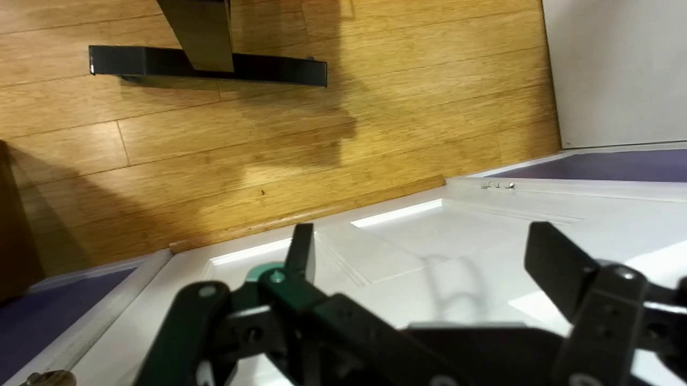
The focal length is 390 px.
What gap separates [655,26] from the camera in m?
1.09

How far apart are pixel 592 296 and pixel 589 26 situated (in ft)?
5.01

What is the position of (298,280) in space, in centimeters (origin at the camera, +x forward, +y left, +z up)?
(11.7, 1.4, -2.5)

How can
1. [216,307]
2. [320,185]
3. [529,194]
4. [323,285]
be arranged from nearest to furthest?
[216,307] < [323,285] < [529,194] < [320,185]

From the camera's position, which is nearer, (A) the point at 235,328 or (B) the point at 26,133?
(A) the point at 235,328

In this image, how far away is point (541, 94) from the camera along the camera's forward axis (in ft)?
4.97

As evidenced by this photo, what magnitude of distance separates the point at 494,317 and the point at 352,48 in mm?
1112

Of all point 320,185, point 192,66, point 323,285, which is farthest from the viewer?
point 320,185

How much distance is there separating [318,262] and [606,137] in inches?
44.55

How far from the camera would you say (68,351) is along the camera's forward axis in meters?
0.52

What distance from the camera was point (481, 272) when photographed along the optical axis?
20.62 inches

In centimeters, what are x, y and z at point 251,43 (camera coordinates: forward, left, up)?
(123.1, 29.6, 47.5)

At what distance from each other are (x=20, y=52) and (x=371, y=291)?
3.960ft

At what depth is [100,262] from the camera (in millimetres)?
1167

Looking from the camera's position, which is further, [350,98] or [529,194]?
[350,98]

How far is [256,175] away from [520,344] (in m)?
1.22

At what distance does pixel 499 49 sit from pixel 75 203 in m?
1.50

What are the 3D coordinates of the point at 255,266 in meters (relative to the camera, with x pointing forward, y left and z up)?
(0.896, 0.205, -0.162)

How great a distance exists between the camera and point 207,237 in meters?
1.23

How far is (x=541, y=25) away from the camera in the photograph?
149.2cm

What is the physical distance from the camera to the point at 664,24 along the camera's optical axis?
1071 mm

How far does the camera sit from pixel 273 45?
4.094 feet

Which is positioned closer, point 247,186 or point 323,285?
point 323,285
